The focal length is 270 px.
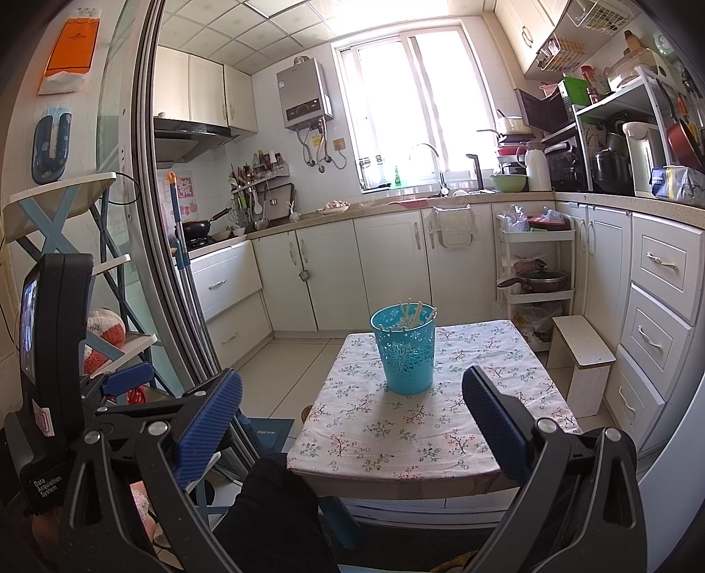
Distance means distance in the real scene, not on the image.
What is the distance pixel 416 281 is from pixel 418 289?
0.049m

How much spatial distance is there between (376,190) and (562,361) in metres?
1.608

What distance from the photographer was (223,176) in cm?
196.9

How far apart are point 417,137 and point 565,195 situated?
3.723 ft

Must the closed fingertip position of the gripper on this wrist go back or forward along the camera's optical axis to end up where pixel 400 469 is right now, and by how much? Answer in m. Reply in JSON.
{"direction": "forward", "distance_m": 0.215}

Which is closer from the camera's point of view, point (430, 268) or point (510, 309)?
point (510, 309)

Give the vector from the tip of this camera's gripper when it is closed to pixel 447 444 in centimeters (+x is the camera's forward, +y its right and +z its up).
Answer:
(24.3, 15.2, -20.4)

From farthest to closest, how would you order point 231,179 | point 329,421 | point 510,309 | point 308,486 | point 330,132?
point 231,179
point 330,132
point 510,309
point 329,421
point 308,486

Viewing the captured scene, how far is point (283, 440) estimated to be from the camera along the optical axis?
0.956m

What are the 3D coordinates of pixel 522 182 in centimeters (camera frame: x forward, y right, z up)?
(112.7, 88.9, 59.0)

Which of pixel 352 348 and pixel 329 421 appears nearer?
pixel 329 421

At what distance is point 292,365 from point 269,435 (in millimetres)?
574

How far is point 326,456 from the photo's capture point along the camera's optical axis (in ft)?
1.291

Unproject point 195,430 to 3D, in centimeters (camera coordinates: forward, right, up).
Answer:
(7.4, -5.5, -4.7)

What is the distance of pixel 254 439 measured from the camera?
0.796 meters

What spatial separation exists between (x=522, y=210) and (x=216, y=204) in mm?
2212

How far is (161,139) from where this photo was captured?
110.0cm

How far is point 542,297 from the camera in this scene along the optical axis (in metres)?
0.991

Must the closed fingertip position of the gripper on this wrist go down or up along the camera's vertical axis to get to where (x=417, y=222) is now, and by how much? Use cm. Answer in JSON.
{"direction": "up", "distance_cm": 40.7}

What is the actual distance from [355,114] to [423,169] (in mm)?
675

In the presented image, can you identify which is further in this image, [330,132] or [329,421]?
[330,132]

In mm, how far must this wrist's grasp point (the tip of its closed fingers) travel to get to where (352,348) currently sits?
623

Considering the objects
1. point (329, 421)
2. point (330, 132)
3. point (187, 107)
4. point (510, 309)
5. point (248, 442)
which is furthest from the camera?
point (330, 132)

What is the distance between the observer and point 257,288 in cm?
171.0

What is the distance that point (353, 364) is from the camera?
0.667 m

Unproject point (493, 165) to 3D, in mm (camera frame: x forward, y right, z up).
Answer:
(1567, 988, 915)

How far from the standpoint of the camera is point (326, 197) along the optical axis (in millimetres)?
1966
